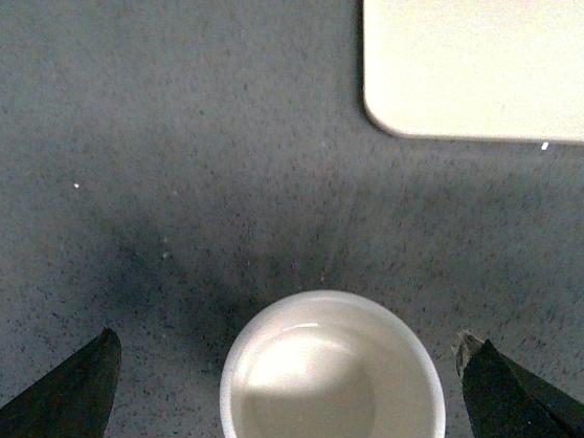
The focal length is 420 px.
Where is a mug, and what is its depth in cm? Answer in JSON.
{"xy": [331, 400], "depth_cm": 25.0}
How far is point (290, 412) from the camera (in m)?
0.249
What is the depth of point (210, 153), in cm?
31.4
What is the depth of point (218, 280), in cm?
27.9
